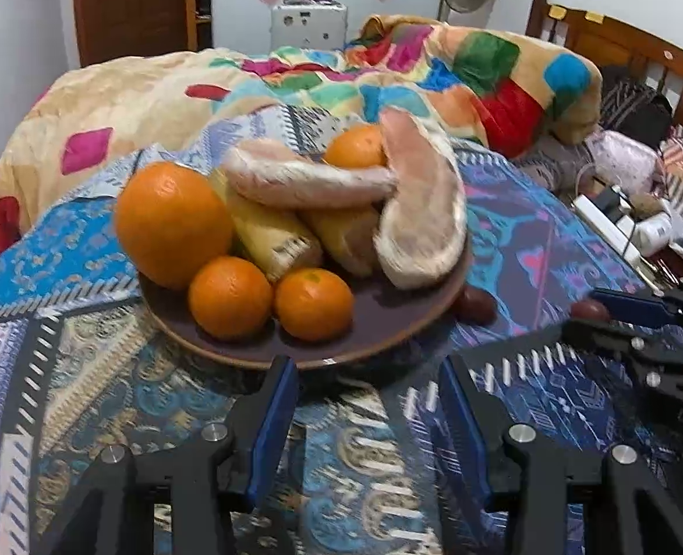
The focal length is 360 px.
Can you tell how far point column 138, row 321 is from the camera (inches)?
6.9 in
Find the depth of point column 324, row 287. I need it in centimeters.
15.1 cm
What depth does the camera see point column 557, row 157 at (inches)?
24.3 in
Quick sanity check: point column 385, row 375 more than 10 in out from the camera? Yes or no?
no
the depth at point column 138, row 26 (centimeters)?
168.2 cm
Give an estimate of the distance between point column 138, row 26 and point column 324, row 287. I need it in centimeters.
267.8 cm
